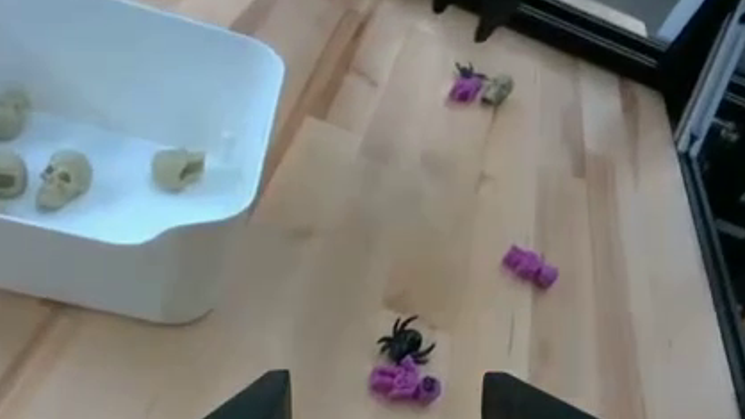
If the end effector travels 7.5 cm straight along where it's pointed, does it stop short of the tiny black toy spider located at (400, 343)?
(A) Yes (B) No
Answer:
A
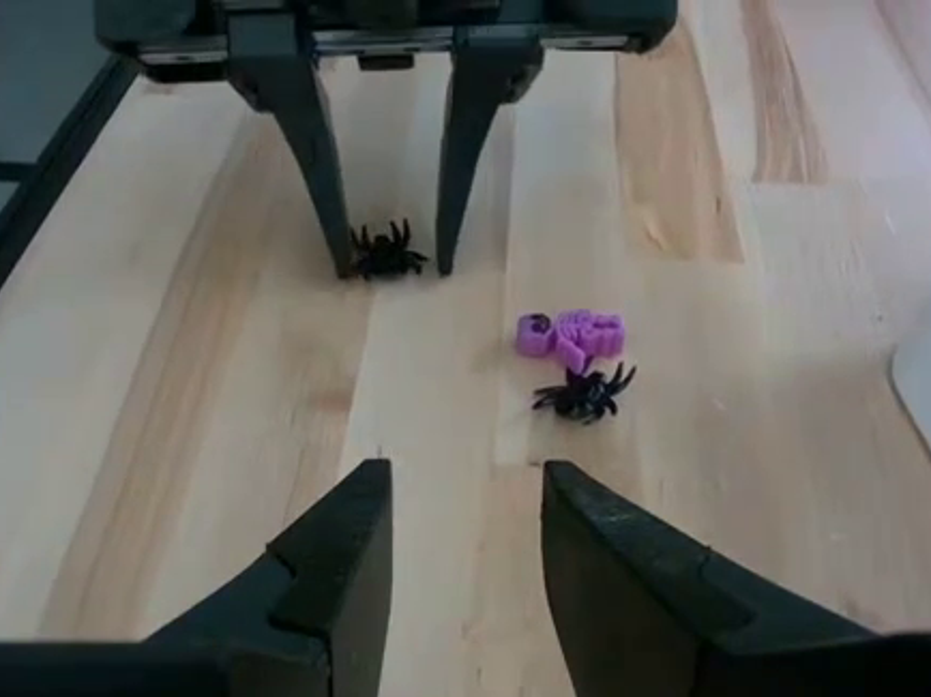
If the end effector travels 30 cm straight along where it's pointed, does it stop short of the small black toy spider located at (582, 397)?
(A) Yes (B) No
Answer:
B
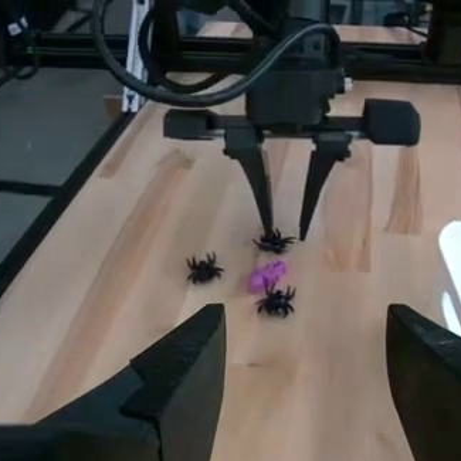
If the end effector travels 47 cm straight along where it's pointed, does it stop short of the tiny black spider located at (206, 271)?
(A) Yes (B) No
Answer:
B
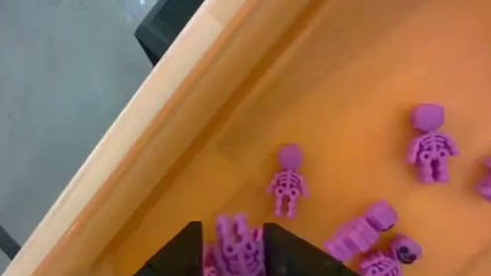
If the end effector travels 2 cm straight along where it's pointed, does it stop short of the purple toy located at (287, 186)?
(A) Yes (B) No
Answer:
A
